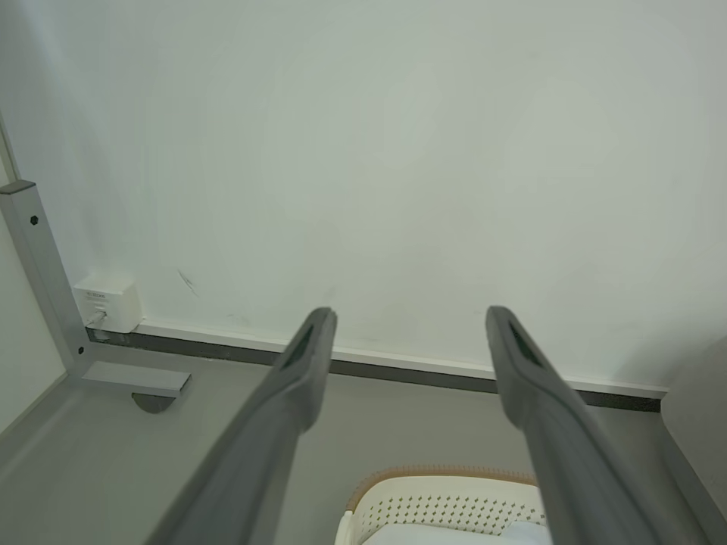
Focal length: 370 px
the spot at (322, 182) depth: 594mm
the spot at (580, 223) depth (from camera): 572mm
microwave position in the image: can't see any microwave
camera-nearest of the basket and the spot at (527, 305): the basket
